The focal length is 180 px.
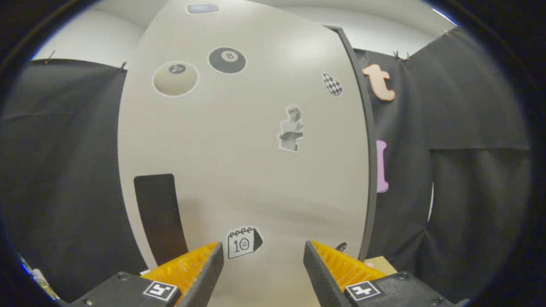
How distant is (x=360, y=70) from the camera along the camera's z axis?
29.4 centimetres

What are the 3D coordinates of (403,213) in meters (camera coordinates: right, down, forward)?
(0.754, 0.349, 0.802)

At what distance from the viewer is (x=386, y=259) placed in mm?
797

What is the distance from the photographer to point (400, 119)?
818 mm

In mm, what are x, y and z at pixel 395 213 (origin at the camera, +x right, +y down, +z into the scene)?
(693, 345, 809)

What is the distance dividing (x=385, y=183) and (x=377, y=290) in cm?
93.5

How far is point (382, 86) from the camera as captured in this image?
2.712 ft

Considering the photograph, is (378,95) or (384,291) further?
(378,95)

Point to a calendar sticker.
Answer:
(243, 242)

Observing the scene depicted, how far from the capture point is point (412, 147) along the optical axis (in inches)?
31.84

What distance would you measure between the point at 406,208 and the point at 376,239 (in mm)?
271

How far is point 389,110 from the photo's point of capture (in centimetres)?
82.5

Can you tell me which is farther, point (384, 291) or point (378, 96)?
point (378, 96)

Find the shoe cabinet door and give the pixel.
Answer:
(254,159)

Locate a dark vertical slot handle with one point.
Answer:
(160, 216)

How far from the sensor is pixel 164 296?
4.8 centimetres

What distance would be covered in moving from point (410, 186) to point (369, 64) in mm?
810

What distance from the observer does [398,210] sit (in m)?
0.808

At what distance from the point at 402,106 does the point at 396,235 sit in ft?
2.747
